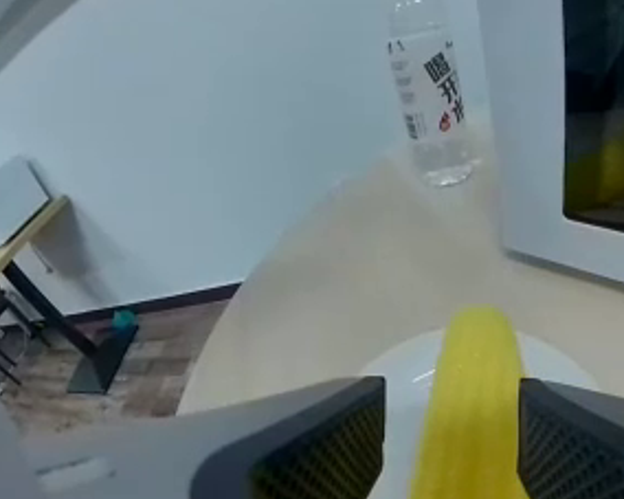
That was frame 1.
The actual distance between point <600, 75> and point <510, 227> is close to 11.8 cm.
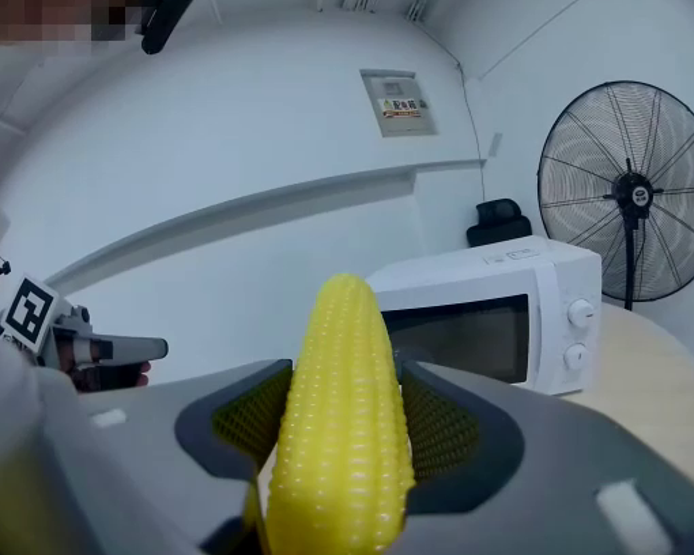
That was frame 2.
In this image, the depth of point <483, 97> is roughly 102.9 cm.
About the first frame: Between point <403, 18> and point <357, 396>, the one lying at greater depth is point <403, 18>.
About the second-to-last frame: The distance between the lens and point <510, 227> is 19.4 cm.
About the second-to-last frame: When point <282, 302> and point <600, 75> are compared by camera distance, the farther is point <282, 302>.
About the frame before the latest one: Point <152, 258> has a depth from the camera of 160.1 cm.
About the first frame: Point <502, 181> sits 17.8 cm from the camera.
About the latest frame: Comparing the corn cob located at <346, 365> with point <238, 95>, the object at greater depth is point <238, 95>.
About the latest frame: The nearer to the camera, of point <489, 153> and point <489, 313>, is point <489, 313>.
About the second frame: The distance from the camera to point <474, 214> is 129.1 cm.
